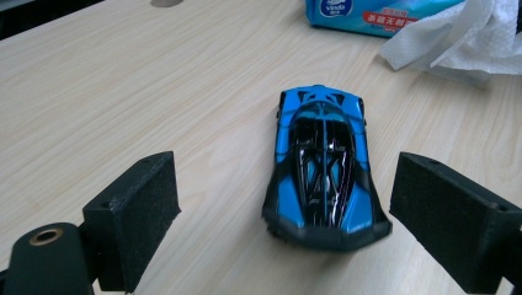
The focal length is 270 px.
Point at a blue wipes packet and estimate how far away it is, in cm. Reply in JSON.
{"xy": [377, 17], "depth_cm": 29.0}
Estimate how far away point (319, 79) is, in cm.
26.7
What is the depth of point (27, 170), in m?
0.206
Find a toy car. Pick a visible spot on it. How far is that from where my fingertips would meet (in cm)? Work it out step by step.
Where the fingertips would meet: at (283, 165), depth ≈ 11.4 cm
Toy car: at (323, 213), depth ≈ 14.4 cm
Ahead = object depth − fingertip depth = 14.4 − 11.4 = 3.0 cm
Right of the fingertips ≈ 2.4 cm
Down from the fingertips ≈ 2.8 cm
Distance = √(ahead² + right² + down²) = √(3.0² + 2.4² + 2.8²) = 4.8 cm
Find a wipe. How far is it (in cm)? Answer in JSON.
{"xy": [461, 44], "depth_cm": 21.4}
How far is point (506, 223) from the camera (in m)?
0.062
